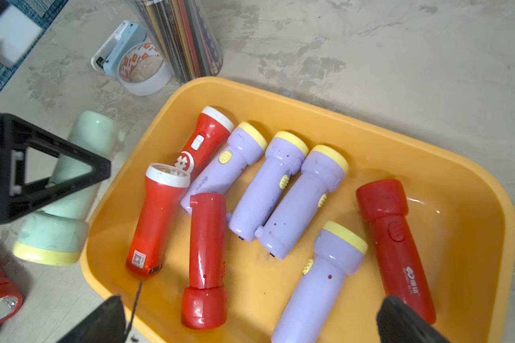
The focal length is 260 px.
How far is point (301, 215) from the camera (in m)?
0.271
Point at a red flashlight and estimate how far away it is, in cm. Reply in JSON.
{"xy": [383, 201], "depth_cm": 26.4}
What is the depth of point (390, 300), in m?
0.091
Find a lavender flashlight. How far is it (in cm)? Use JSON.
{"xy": [341, 247], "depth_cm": 24.4}
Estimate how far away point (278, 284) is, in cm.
28.7
